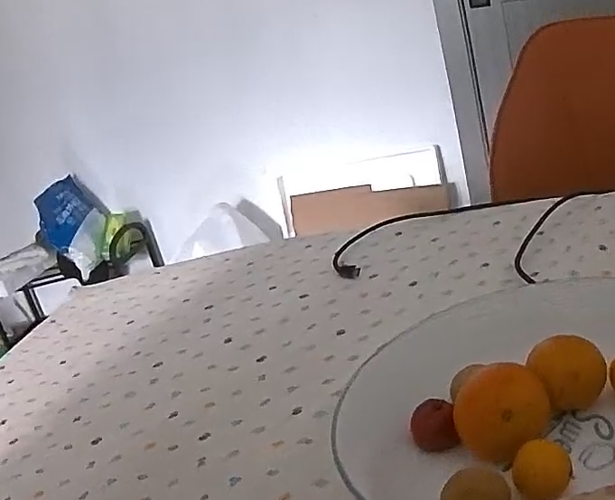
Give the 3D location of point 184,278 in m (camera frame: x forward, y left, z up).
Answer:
(0.664, 0.122, -0.026)

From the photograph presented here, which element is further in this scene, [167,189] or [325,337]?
[167,189]

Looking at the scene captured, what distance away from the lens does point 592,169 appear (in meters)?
0.707

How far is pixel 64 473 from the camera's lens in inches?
15.35

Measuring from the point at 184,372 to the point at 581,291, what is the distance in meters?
0.273

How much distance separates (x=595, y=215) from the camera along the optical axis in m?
0.515

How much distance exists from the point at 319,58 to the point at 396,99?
0.241 metres

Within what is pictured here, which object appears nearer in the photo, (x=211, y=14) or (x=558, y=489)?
(x=558, y=489)

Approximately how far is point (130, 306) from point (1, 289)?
167.7cm

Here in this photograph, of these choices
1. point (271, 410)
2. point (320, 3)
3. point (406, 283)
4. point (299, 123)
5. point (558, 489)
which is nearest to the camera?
point (558, 489)

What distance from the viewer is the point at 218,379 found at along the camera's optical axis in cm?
44.4

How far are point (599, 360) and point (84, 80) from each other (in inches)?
80.13

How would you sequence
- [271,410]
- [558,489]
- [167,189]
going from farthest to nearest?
[167,189], [271,410], [558,489]

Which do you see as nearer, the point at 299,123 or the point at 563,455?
the point at 563,455

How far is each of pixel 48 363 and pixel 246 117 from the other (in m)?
1.446

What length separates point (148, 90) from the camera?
198.9 cm

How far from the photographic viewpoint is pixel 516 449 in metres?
0.268

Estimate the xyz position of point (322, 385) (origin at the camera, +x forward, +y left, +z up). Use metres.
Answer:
(0.397, -0.009, -0.080)

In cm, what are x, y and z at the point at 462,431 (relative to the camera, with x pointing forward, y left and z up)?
(28.0, -6.7, -7.9)

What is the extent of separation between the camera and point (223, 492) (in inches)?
12.81

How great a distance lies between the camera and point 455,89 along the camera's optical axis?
5.625ft

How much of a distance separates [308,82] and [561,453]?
169.5 centimetres

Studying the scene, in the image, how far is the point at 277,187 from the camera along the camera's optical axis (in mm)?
1979
